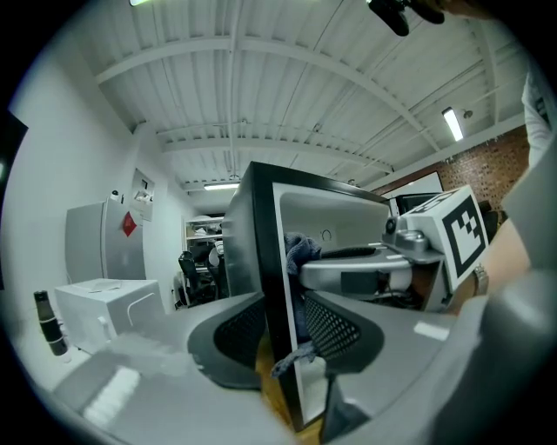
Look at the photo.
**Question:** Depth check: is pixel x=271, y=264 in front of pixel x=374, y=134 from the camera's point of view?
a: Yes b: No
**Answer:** a

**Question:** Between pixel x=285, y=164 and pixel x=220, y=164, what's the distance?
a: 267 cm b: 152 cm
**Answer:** b

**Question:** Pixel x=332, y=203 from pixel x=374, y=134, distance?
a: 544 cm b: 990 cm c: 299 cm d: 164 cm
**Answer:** c

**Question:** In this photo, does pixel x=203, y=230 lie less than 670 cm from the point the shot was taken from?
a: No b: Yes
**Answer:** b

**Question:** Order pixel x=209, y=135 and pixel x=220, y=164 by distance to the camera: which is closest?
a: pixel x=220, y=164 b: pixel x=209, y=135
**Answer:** b

